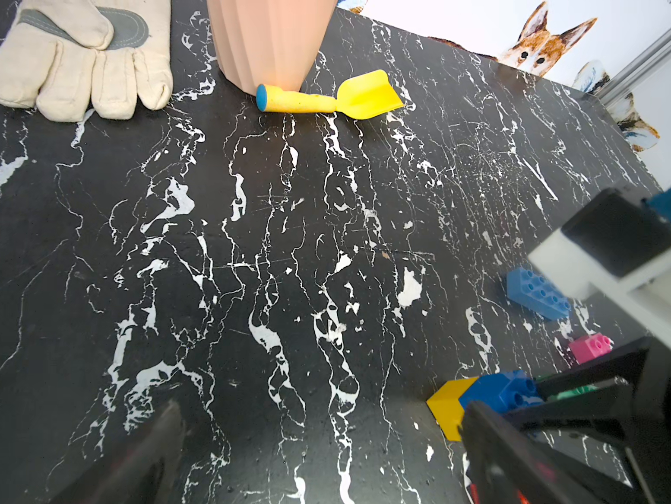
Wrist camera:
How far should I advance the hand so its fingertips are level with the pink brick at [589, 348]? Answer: The pink brick at [589, 348] is 6.7 in ahead.
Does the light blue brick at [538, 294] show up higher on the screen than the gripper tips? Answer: Yes.
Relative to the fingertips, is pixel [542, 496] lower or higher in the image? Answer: Pixel [542, 496] is lower in the image.
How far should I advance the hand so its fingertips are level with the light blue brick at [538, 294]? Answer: The light blue brick at [538, 294] is 7.8 in ahead.
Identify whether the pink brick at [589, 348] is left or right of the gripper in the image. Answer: Right for the pink brick at [589, 348].
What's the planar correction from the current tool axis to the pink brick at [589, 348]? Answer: The in-plane displacement from the gripper axis to the pink brick at [589, 348] amounts to 11.2 in to the right and 5.4 in down.
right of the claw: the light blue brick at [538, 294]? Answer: Yes.
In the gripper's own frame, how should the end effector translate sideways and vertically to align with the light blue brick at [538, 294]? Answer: To center the light blue brick at [538, 294] on the tool axis, the gripper moves 9.2 in to the right and 3.6 in down.
